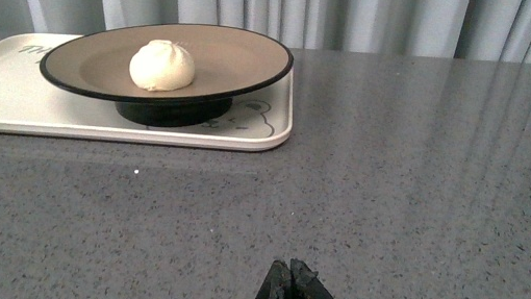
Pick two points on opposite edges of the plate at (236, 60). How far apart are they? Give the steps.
Real size ~ 19.5 cm
Opposite edges: (44, 75), (284, 75)
Size in pixels = 284 - 44 = 240 px
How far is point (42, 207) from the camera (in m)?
0.27
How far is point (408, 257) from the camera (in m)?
0.24
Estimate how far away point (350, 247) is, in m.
0.24
